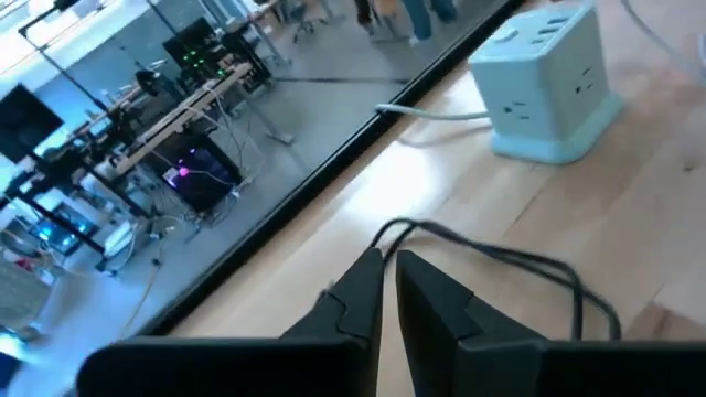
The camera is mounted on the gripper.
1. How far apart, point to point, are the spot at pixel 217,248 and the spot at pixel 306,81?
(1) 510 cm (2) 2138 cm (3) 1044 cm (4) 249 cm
(4) 249 cm
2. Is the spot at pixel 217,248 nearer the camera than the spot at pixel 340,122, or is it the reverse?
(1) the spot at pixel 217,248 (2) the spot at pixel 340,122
(1) the spot at pixel 217,248
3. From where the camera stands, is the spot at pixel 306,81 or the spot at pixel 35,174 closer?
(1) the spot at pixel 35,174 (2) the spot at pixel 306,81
(1) the spot at pixel 35,174
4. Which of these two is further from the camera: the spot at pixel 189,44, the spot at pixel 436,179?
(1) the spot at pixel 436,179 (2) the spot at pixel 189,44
(2) the spot at pixel 189,44
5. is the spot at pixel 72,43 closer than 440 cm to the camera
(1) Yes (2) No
(1) Yes
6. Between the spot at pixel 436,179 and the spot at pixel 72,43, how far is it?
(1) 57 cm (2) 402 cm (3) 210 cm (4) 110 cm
(2) 402 cm
